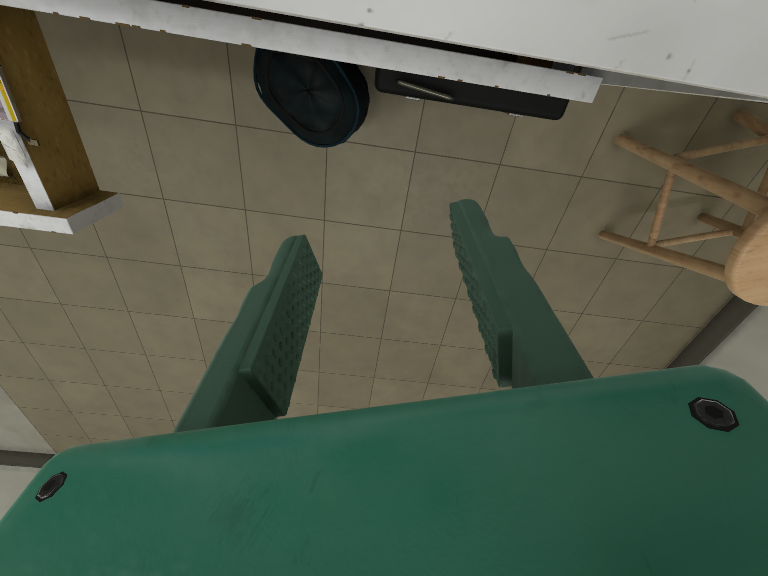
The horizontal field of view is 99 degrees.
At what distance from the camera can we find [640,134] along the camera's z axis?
93.5 cm

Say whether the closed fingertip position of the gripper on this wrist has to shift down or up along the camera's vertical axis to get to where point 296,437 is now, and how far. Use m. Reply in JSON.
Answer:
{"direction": "down", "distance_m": 0.047}

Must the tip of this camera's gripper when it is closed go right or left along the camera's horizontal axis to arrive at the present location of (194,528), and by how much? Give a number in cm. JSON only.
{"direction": "left", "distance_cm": 2.3}

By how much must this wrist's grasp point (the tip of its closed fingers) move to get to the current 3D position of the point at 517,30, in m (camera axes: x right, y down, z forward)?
(0.087, -0.141, 0.066)

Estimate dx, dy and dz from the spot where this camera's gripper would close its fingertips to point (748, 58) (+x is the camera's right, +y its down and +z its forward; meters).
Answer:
(0.244, -0.128, 0.073)

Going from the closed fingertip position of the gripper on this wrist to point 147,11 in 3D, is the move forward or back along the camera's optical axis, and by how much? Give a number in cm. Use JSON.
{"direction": "forward", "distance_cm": 8.0}

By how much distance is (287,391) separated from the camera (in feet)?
0.318

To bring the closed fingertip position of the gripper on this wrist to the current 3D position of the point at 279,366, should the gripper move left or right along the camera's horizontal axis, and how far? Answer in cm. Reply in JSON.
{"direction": "left", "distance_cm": 2.9}

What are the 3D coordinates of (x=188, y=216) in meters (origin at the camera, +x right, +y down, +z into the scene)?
(-0.657, -0.240, 1.094)

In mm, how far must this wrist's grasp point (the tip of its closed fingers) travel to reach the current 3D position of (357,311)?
1187

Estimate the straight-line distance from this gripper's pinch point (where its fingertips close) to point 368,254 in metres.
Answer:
1.031

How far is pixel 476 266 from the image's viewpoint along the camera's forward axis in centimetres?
9.2

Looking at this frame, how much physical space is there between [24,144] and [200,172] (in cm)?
80.2

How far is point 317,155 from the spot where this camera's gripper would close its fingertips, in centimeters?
93.5

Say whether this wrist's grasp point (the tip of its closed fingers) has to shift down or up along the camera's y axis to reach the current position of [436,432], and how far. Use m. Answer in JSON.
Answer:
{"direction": "down", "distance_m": 0.044}

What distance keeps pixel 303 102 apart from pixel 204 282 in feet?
3.032

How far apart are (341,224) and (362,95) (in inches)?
19.56

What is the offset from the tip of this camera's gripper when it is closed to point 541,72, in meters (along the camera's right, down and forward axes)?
(0.118, -0.135, 0.098)

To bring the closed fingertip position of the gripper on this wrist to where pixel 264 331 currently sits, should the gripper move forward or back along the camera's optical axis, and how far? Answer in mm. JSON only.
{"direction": "back", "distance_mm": 53}

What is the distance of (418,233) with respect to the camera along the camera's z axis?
112.0 cm
